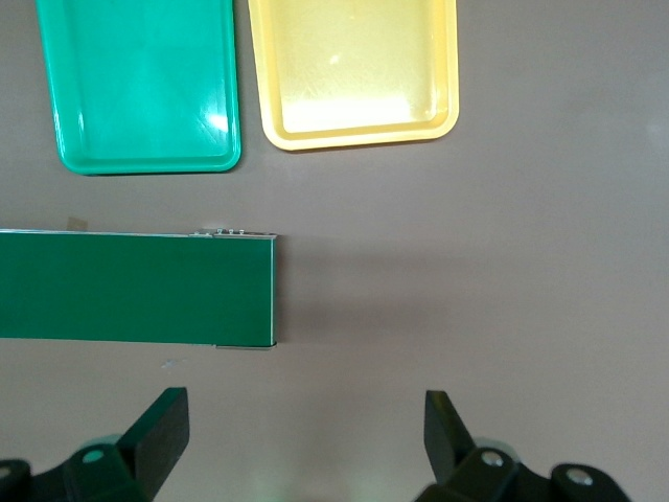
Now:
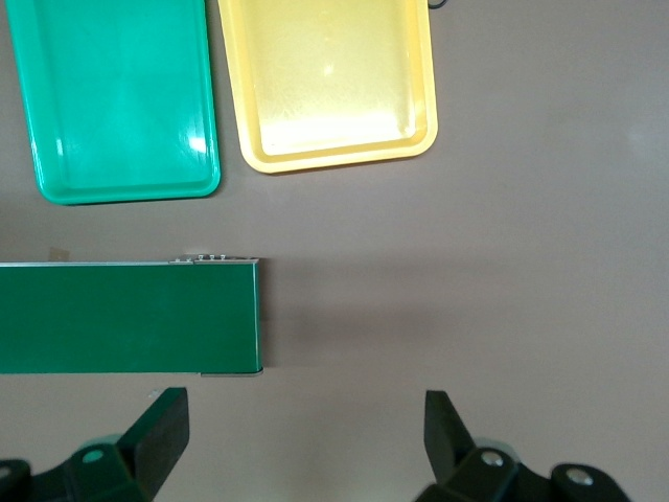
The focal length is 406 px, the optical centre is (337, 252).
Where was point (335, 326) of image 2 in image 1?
[347, 305]
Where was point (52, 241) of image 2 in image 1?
[71, 210]
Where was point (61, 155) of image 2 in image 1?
[82, 125]
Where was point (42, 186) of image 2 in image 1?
[63, 155]
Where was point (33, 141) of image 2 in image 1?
[55, 110]
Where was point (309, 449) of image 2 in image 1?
[317, 423]
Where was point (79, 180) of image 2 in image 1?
[100, 150]
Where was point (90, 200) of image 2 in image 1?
[110, 170]
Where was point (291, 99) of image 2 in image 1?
[313, 77]
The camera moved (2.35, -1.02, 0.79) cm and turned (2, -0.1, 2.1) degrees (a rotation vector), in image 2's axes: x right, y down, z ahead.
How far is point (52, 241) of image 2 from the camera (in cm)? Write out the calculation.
Match in image 1: (71, 210)
Lens distortion: small
With the camera's turn undone = (71, 210) rotated by (-2, 0.1, -2.1) degrees = (72, 234)
Shift in x = 72 − 52 = 20 px
Pixels from centre = 72 − 337 = -265 px
Depth = (focal length × move right − pixels from centre × move ahead) ÷ shift = (406 × 2.35 − (-265) × 0.79) ÷ 20 = (954.1 − (-209.35)) ÷ 20 = 1163.45 ÷ 20 = 58.2 cm
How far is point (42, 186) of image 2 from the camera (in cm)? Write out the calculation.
Match in image 1: (63, 155)
Lens distortion: small
With the camera's turn undone = (63, 155) rotated by (-2, 0.1, -2.1) degrees = (63, 180)
Shift in x = 63 − 42 = 21 px
Pixels from centre = 63 − 337 = -274 px
Depth = (focal length × move right − pixels from centre × move ahead) ÷ shift = (406 × 2.35 − (-274) × 0.79) ÷ 21 = (954.1 − (-216.46)) ÷ 21 = 1170.56 ÷ 21 = 55.7 cm
